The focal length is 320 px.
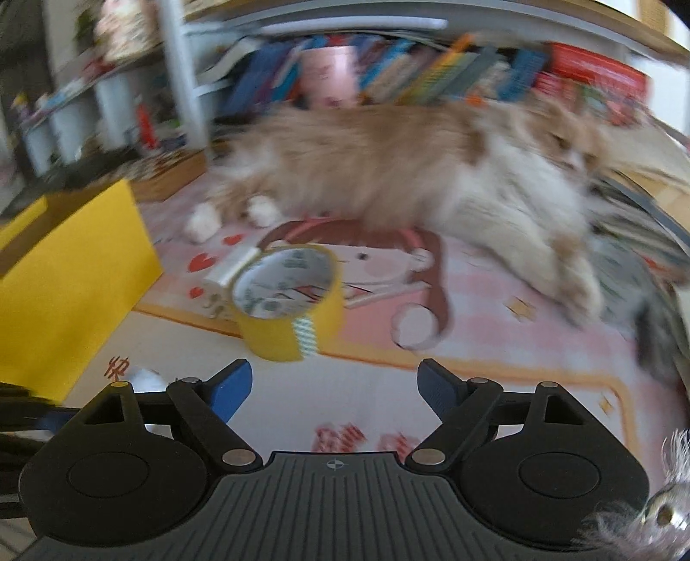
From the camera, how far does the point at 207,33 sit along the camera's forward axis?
480 millimetres

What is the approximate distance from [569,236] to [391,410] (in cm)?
23.5

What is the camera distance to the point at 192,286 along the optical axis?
29.4cm

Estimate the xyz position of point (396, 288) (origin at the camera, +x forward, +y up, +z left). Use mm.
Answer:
(267, -1, -53)

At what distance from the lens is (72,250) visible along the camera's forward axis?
0.201 meters

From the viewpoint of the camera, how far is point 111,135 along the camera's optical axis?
0.694 m

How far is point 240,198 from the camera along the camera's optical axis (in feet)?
1.204

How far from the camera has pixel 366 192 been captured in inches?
12.51

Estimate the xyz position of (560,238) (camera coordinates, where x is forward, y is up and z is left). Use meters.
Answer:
(0.248, 0.046, -0.215)

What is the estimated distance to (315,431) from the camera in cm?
17.9

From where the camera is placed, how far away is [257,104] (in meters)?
0.552

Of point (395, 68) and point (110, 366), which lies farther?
point (395, 68)

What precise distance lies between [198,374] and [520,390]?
226 millimetres

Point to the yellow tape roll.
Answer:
[289,311]

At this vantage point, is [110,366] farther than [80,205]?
No

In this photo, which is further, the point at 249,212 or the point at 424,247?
the point at 249,212

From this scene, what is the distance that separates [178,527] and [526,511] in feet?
0.178

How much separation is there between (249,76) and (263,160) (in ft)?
1.062
